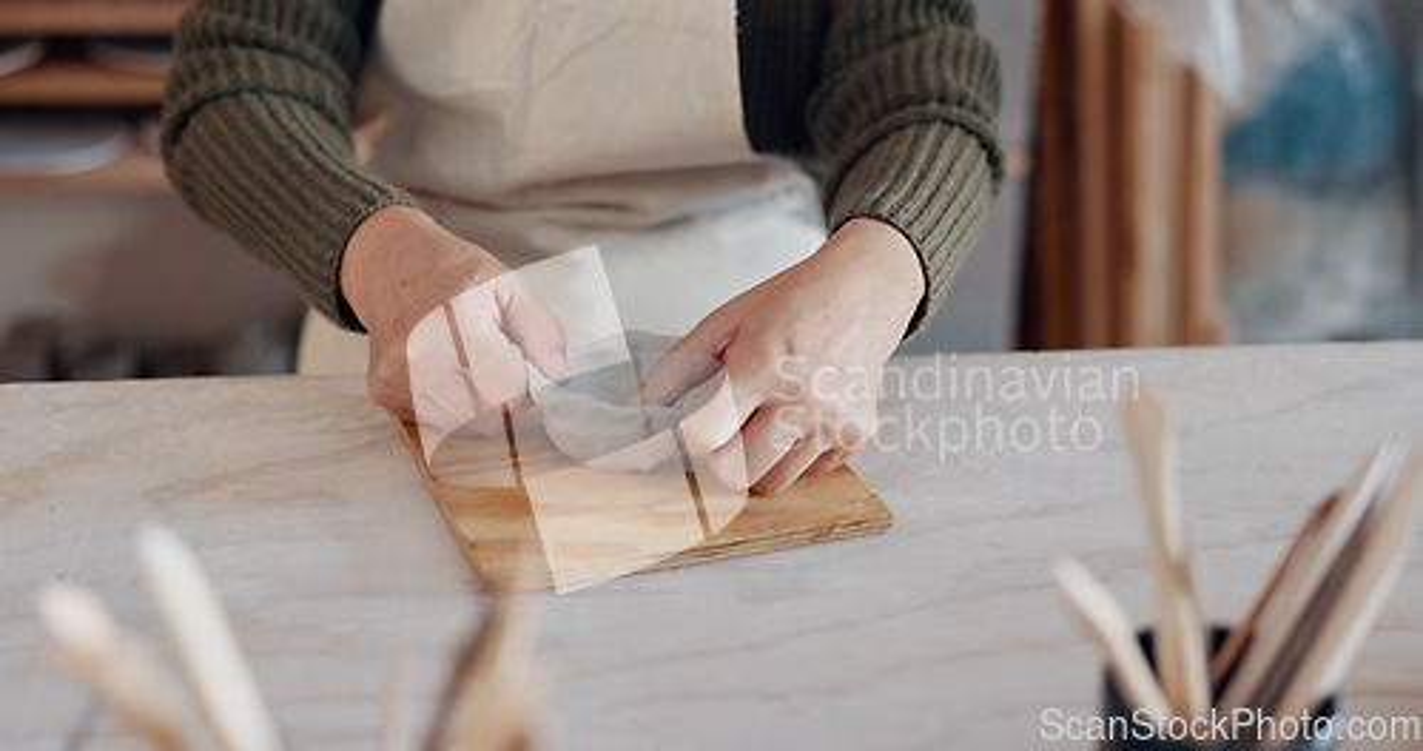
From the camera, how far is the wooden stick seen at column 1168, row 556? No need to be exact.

Depth: 82cm.

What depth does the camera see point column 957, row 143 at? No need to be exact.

144cm from the camera.

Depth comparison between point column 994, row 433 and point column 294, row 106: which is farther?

Point column 294, row 106.

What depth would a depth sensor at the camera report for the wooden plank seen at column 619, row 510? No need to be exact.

113cm, roughly.

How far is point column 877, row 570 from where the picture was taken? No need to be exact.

109cm, roughly.

